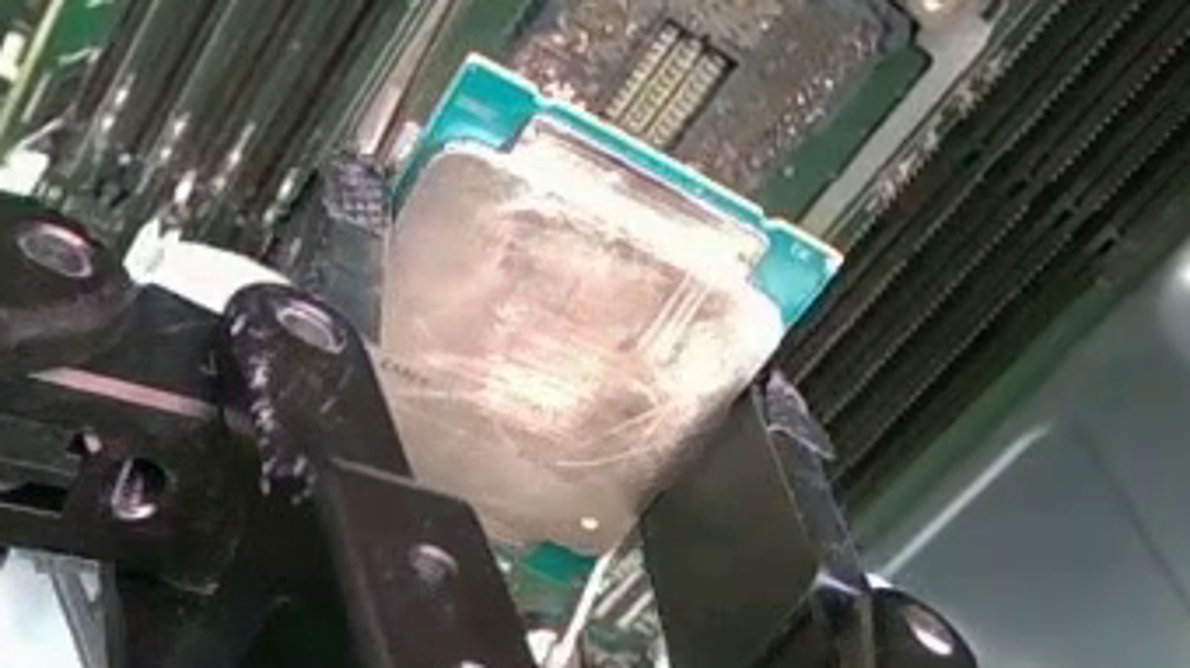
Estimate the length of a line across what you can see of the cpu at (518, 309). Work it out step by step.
True span ≈ 4.0 cm
Opposite edges: (387, 233), (708, 419)
Span in pixels = √((708 − 387)² + (419 − 233)²) = 371 px
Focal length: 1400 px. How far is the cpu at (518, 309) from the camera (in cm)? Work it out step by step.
Depth = focal length × true span / span in pixels = 1400 × 4.0 / 371 = 15.1 cm
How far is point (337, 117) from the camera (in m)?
0.221
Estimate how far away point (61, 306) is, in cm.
9.9
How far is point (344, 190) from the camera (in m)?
0.137
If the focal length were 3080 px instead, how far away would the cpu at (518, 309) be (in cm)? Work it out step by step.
Depth = focal length × true span / span in pixels = 3080 × 4.0 / 371 = 33.2 cm
